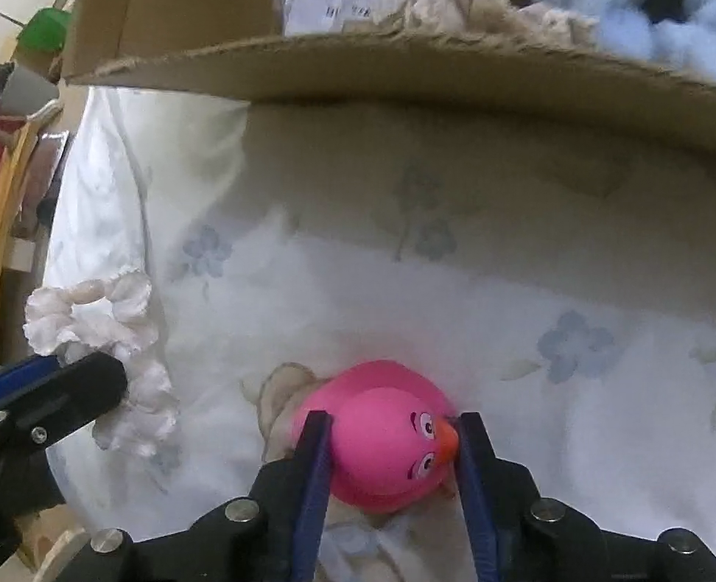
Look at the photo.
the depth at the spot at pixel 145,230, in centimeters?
21.0 cm
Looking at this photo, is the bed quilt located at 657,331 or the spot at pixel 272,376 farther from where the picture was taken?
the spot at pixel 272,376
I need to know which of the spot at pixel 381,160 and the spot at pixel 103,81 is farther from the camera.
the spot at pixel 381,160
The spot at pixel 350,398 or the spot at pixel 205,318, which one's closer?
the spot at pixel 350,398
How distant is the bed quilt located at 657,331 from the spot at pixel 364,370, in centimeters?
9.4 cm
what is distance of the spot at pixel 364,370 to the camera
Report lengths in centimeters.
14.4 cm
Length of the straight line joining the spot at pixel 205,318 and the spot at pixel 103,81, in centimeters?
10.4 cm
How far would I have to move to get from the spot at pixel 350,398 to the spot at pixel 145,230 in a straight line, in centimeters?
14.8 cm
